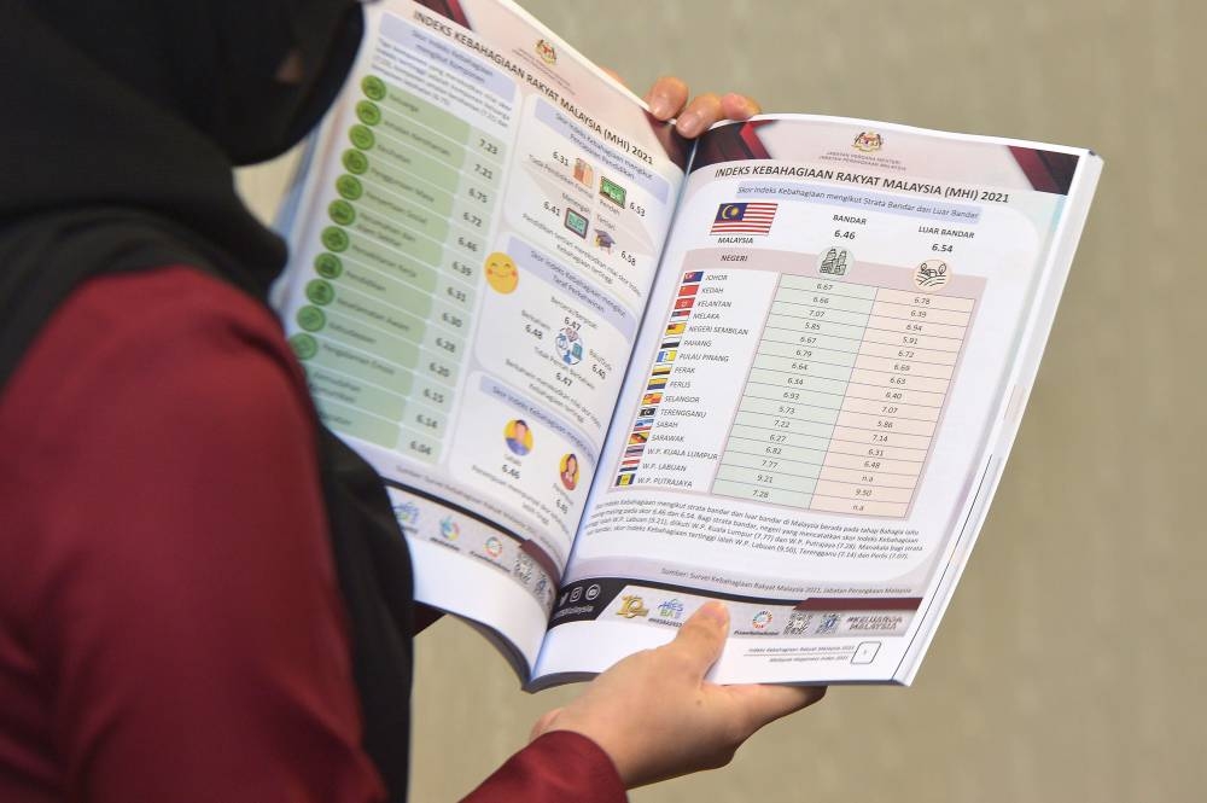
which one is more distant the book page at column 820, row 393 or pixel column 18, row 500 The book page at column 820, row 393.
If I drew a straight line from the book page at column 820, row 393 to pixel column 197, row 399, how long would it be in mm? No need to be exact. 399 millimetres.
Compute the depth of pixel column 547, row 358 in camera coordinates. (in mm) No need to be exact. 1027 millimetres.
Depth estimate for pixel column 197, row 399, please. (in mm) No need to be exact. 729 millimetres.
